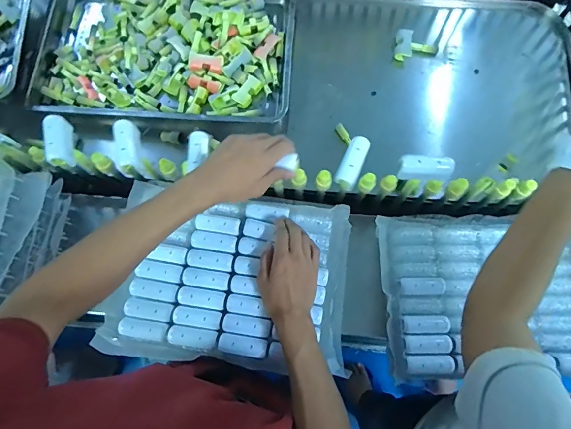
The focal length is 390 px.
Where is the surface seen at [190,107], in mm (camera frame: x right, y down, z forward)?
(-212, -240, 877)

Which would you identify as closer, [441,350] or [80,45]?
[441,350]

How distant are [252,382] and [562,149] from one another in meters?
0.536

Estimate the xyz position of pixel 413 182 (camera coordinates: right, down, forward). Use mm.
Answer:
(220, -55, 663)

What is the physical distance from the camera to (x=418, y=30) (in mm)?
1116

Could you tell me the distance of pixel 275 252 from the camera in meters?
0.605

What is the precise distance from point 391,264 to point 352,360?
88.1cm

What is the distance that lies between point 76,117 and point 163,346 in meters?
0.558

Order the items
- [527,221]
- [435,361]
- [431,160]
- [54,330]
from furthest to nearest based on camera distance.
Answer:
[435,361] > [431,160] > [527,221] > [54,330]

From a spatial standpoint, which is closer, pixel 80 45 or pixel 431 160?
pixel 431 160

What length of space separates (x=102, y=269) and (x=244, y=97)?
21.55 inches

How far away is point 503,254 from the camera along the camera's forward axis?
49.1cm

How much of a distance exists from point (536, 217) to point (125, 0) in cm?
101.7

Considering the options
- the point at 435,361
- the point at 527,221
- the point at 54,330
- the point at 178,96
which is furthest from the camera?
the point at 178,96

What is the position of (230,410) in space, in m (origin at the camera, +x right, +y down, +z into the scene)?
(-0.057, 0.203, 0.406)

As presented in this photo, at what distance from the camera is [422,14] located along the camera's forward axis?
108.6 cm

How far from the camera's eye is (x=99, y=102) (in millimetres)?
907

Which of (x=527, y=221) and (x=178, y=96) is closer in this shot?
(x=527, y=221)

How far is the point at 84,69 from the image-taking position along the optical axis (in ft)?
3.042

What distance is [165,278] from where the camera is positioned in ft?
2.130

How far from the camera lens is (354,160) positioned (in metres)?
0.576

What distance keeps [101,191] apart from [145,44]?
366 mm

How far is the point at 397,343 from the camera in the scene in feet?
2.131
